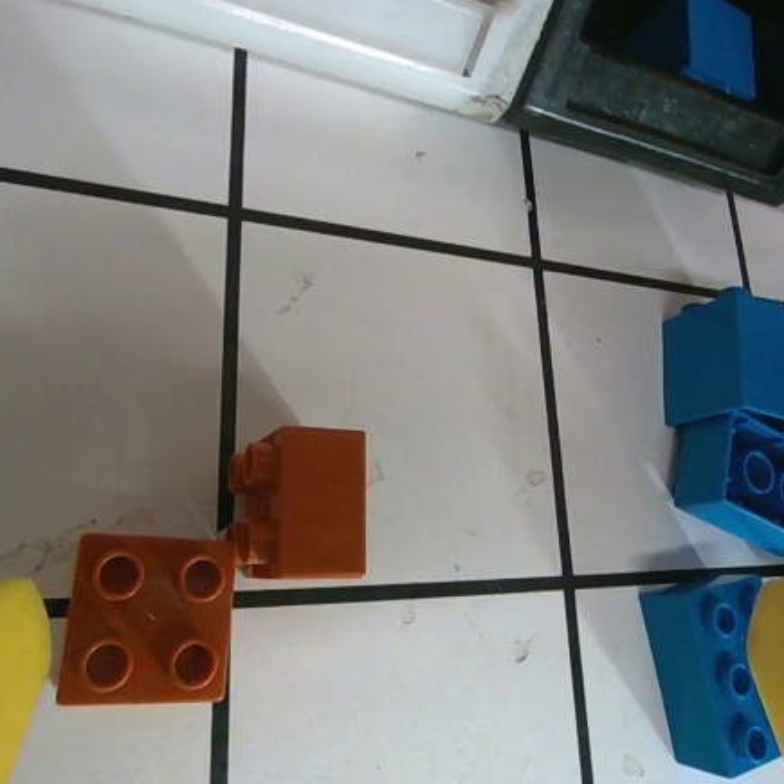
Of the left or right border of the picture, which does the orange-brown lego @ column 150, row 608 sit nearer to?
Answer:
Left.
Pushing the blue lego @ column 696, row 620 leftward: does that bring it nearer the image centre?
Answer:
Yes.
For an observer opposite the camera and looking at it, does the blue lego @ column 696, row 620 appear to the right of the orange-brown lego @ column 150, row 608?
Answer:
No.
